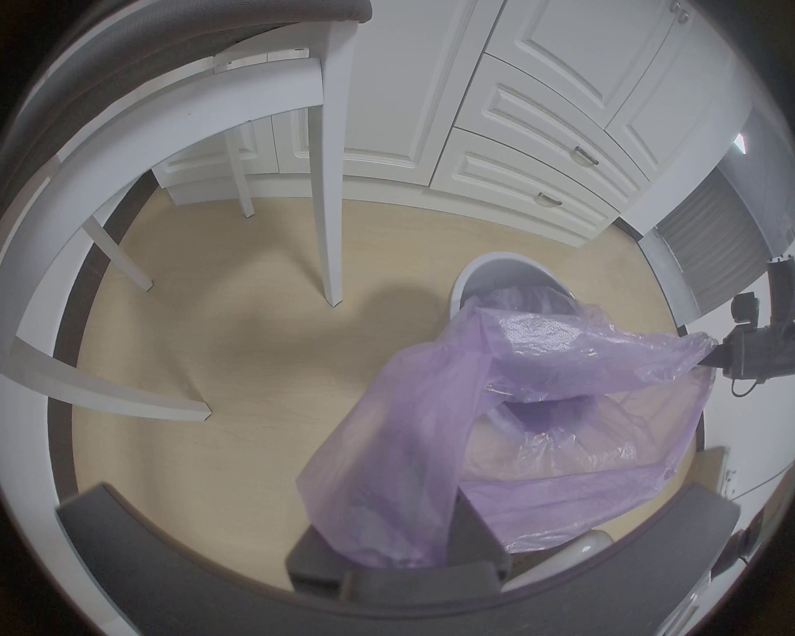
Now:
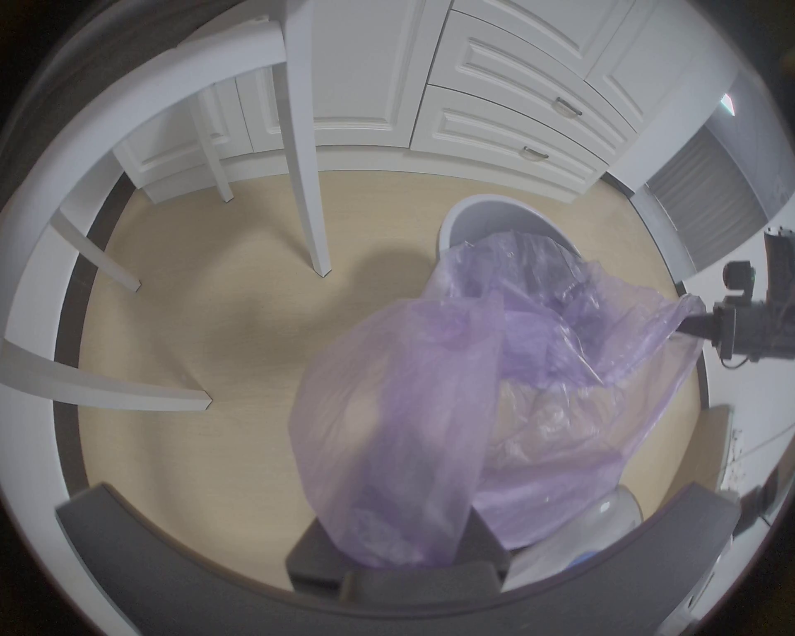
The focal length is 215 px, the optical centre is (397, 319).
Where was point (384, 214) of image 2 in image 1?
[399, 249]
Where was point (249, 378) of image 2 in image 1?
[250, 396]
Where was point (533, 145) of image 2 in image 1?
[548, 192]
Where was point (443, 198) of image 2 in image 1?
[456, 238]
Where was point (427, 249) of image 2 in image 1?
[436, 289]
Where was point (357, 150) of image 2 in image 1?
[379, 183]
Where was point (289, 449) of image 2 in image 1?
[282, 470]
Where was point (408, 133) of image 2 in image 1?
[429, 172]
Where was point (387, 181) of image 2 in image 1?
[404, 216]
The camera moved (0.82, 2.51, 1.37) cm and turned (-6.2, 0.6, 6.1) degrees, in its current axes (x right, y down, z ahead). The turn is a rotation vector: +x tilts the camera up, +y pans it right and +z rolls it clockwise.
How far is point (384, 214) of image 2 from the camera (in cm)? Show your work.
Match in image 1: (399, 249)
Lens distortion: small
Corrected for the turn = (399, 249) rotated by (6.2, -0.6, -6.1) degrees = (388, 223)
Disparity in y = 223 − 214 = 9 px, too small to triangulate
Depth by eye ≈ 49.1 cm
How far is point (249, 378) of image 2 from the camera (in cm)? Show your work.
Match in image 1: (250, 396)
Lens distortion: too large to triangulate
Depth by eye ≈ 31.8 cm
